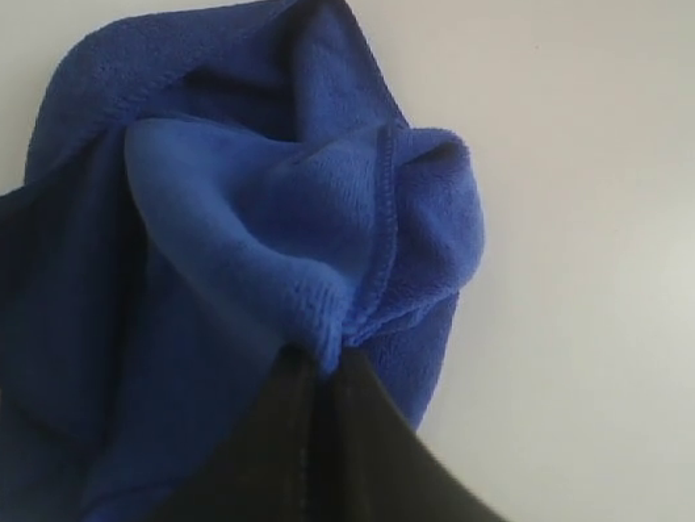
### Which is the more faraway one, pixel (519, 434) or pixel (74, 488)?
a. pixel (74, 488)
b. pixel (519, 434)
b. pixel (519, 434)

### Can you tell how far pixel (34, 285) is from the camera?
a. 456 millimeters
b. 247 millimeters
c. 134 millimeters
b. 247 millimeters

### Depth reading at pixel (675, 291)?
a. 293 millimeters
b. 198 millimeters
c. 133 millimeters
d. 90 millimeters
a. 293 millimeters

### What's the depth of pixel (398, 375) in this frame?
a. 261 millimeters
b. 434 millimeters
a. 261 millimeters

